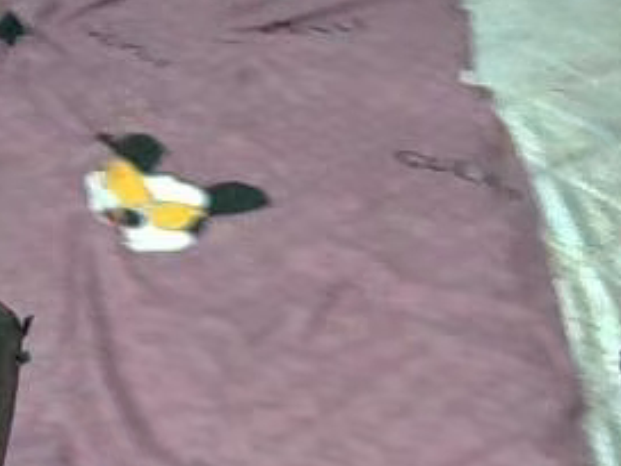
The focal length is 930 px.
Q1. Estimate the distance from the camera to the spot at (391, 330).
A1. 57.0 cm

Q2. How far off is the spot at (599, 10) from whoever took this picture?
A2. 112.5 cm

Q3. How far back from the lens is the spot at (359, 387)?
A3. 52.6 cm

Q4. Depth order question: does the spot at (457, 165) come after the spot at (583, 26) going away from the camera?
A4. no

